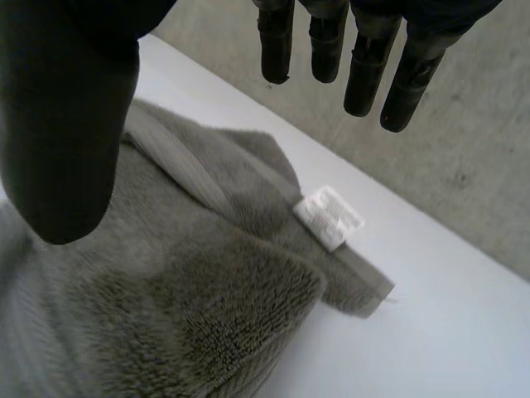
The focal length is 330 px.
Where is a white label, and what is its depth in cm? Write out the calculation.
Position in the image: (326, 215)
Edges: (309, 195), (348, 237)
Size in the image = √((348 - 309)² + (237 - 195)²) = 57 px
Actual size ≈ 4.4 cm
Depth = focal length × actual size / size in the image = 330 × 4.4 / 57 = 25.5 cm
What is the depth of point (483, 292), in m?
0.383
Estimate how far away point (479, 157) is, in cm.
46.7
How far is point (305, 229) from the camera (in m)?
0.264
